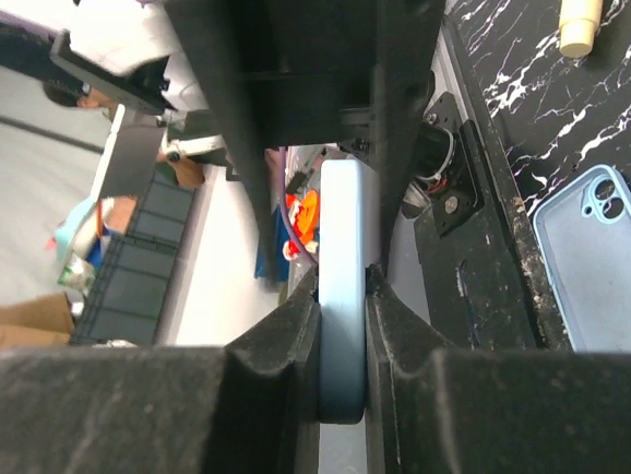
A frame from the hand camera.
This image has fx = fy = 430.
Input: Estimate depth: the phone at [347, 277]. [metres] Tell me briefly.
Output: The estimated depth of the phone at [347, 277] from the camera is 0.108 m.
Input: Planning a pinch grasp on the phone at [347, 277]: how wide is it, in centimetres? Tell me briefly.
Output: The width across the phone at [347, 277] works out to 1.2 cm.
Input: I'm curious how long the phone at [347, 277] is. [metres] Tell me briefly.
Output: The real-world length of the phone at [347, 277] comes to approximately 0.066 m.
